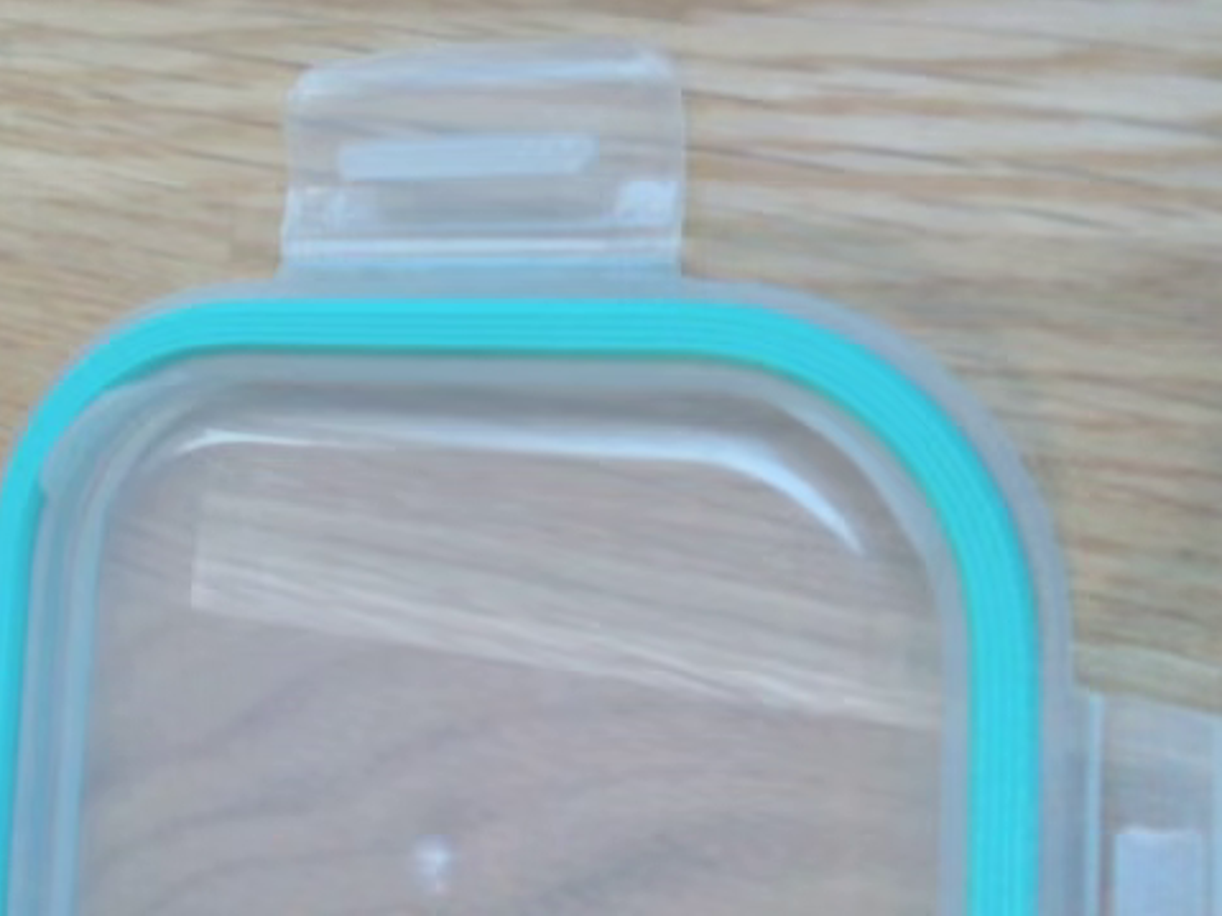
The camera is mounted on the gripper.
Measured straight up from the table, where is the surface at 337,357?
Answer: roughly 0.0 cm
